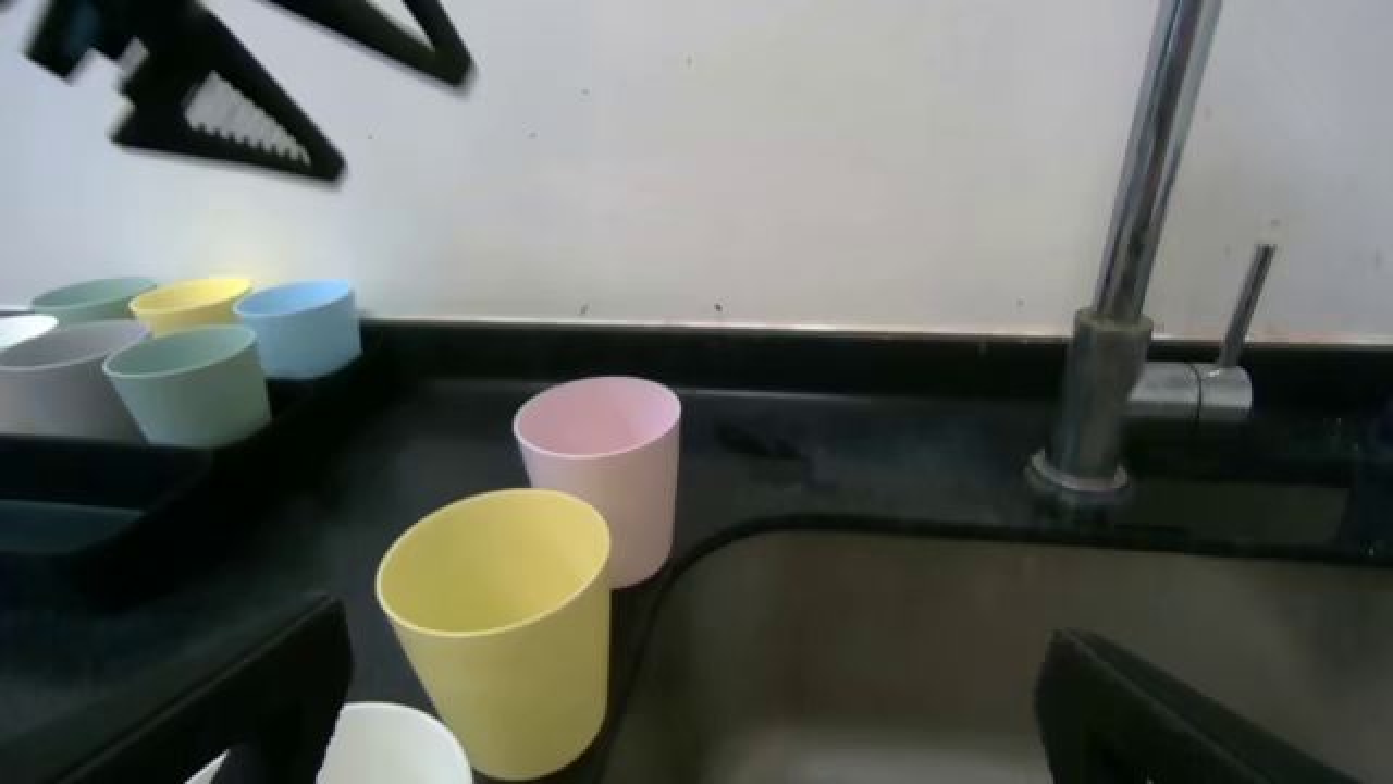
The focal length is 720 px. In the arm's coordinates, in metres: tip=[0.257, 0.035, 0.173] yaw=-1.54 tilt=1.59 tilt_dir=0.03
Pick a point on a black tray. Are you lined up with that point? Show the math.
Black tray: pixel (181, 501)
Where the gripper would land if it went straight down: below the picture
Offset right in the picture: about -0.275 m
Offset up in the picture: about 0.223 m
Picture right, in the arm's axes = (cos(yaw), sin(yaw)) = (cos(-1.54), sin(-1.54)) = (0.031, -1.000)
Picture up, in the arm's axes = (-sin(yaw), cos(yaw)) = (1.000, 0.031)
Move = offset right * picture right + offset up * picture up = -0.275 * (0.031, -1.000) + 0.223 * (1.000, 0.031) = (0.214, 0.282) m
Goal = tip + move = (0.257, 0.035) + (0.214, 0.282) = (0.471, 0.317) m
Length of the move = sqrt(0.214^2 + 0.282^2) = 0.354 m
Lined up (within 0.02 m)? 0.354 >= 0.02, so no
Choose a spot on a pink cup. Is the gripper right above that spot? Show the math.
Pink cup: pixel (597, 427)
Where the gripper would land if it went straight down: below the picture
Offset right in the picture: about -0.060 m
Offset up in the picture: about 0.241 m
Picture right, in the arm's axes = (cos(yaw), sin(yaw)) = (cos(-1.54), sin(-1.54)) = (0.031, -1.000)
Picture up, in the arm's axes = (-sin(yaw), cos(yaw)) = (1.000, 0.031)
Move = offset right * picture right + offset up * picture up = -0.060 * (0.031, -1.000) + 0.241 * (1.000, 0.031) = (0.239, 0.067) m
Goal = tip + move = (0.257, 0.035) + (0.239, 0.067) = (0.496, 0.102) m
Length of the move = sqrt(0.239^2 + 0.067^2) = 0.248 m
Lined up (within 0.02 m)? 0.248 >= 0.02, so no
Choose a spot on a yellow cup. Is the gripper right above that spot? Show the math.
Yellow cup: pixel (490, 573)
Where the gripper would land if it went straight down: below the picture
Offset right in the picture: about -0.089 m
Offset up in the picture: about 0.142 m
Picture right, in the arm's axes = (cos(yaw), sin(yaw)) = (cos(-1.54), sin(-1.54)) = (0.031, -1.000)
Picture up, in the arm's axes = (-sin(yaw), cos(yaw)) = (1.000, 0.031)
Move = offset right * picture right + offset up * picture up = -0.089 * (0.031, -1.000) + 0.142 * (1.000, 0.031) = (0.139, 0.093) m
Goal = tip + move = (0.257, 0.035) + (0.139, 0.093) = (0.396, 0.128) m
Length of the move = sqrt(0.139^2 + 0.093^2) = 0.167 m
Lined up (within 0.02 m)? 0.167 >= 0.02, so no
